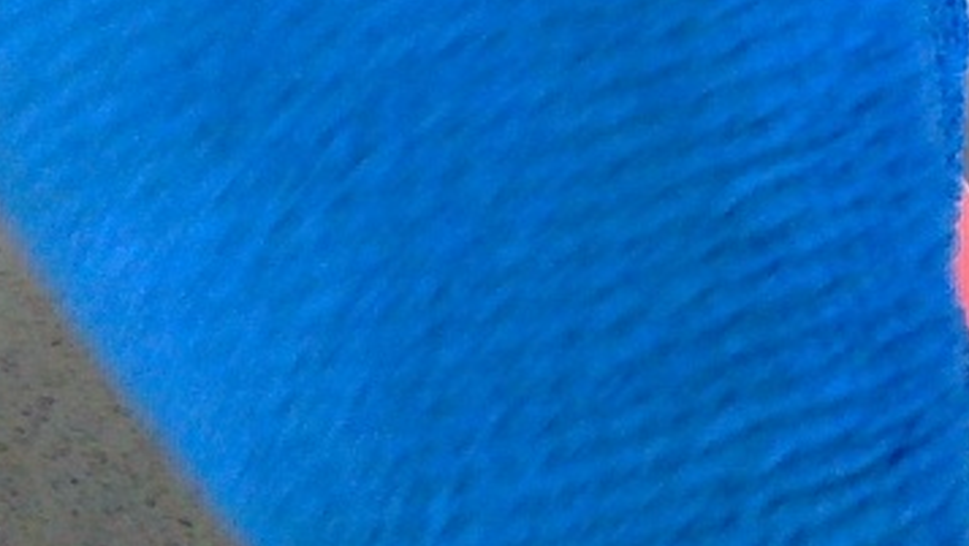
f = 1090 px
Prompt: vertical gripper-frame offset to the towel at pixel column 476, row 191 in mm?
Response: up: 42

Prompt: sideways offset the towel at pixel column 476, row 191 vs gripper
[mm]
Response: left: 12

Prompt: what is distance of the towel at pixel column 476, row 191 to the camera
[mm] Digits only.
Response: 60

